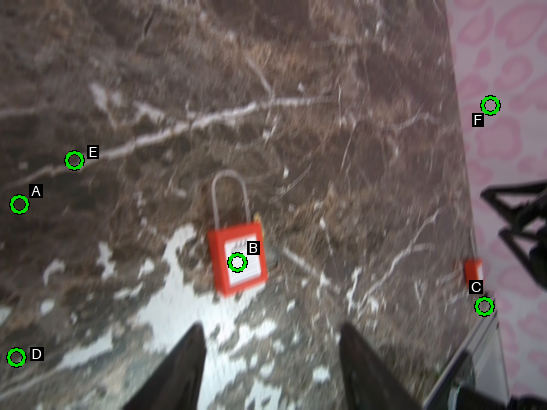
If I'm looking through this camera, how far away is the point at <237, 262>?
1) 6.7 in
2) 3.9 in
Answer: 1
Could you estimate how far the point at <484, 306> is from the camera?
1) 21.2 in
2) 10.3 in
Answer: 1
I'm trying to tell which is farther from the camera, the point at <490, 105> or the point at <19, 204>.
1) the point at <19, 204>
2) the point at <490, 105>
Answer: 2
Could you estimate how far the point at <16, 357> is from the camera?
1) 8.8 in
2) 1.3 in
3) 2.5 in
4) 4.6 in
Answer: 4
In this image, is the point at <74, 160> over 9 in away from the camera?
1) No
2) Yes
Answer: 1
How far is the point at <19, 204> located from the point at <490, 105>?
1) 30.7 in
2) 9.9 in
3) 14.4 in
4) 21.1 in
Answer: 1
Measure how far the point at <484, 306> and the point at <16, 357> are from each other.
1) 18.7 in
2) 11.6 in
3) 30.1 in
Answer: 3
